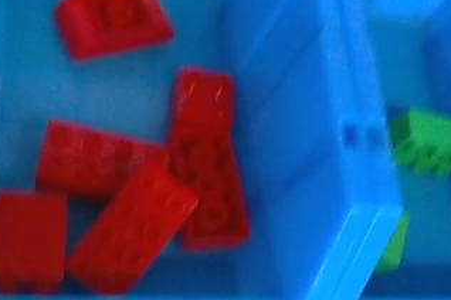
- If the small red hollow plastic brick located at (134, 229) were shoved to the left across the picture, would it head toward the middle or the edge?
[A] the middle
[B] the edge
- [B] the edge
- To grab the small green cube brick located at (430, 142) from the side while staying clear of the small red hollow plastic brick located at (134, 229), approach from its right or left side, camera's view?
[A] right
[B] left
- [A] right
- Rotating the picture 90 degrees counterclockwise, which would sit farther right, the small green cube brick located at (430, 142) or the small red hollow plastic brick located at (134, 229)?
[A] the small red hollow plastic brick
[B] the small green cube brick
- [A] the small red hollow plastic brick
